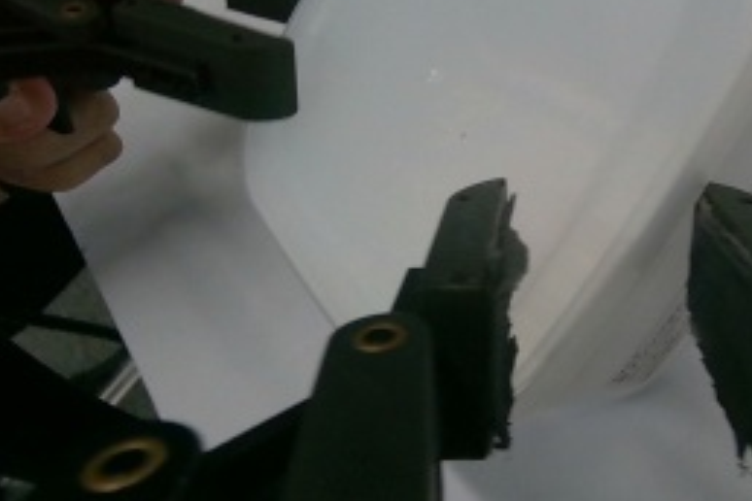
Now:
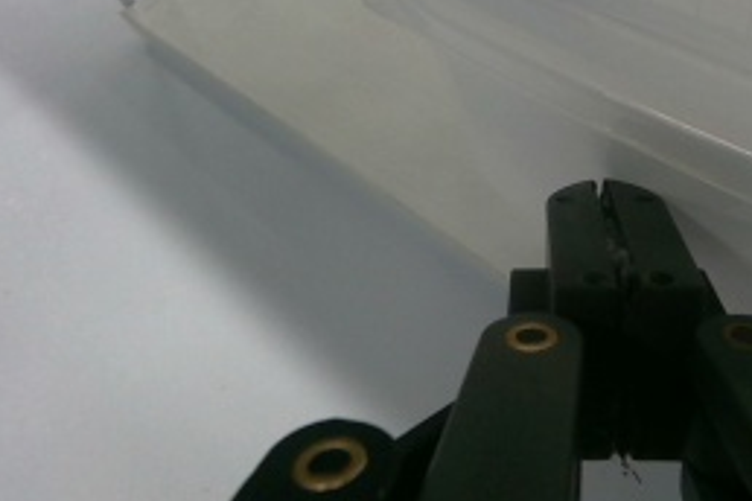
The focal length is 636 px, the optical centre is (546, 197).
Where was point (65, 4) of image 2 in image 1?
out of view
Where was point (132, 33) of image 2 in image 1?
out of view
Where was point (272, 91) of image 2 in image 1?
out of view
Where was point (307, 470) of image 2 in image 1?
on the gripper
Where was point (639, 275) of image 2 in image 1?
on the gripper
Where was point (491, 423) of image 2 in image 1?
on the gripper
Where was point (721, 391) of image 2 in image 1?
on the gripper
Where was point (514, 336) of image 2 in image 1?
on the gripper
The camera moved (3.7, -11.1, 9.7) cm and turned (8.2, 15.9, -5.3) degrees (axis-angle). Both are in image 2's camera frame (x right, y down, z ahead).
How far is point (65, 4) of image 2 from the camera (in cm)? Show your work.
Same point in image 1: out of view, so can't triangulate
Estimated depth ≈ 26.3 cm
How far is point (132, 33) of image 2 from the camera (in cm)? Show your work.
Same point in image 1: out of view, so can't triangulate
Estimated depth ≈ 24.6 cm
